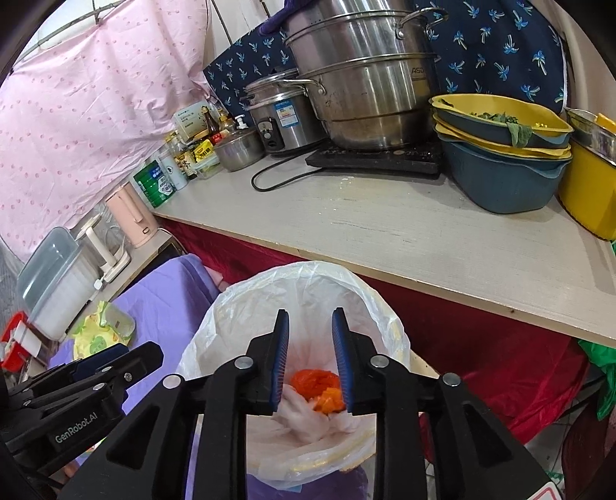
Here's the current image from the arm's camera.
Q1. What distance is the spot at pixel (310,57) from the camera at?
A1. Estimated at 31.6 cm.

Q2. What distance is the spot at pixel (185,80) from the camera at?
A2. Estimated at 81.2 cm.

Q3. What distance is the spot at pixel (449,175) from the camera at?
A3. Estimated at 35.7 cm.

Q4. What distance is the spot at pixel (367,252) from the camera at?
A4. Estimated at 28.6 cm.

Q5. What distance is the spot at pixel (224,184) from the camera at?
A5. Estimated at 69.9 cm.

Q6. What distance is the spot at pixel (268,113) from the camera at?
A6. Estimated at 57.2 cm.

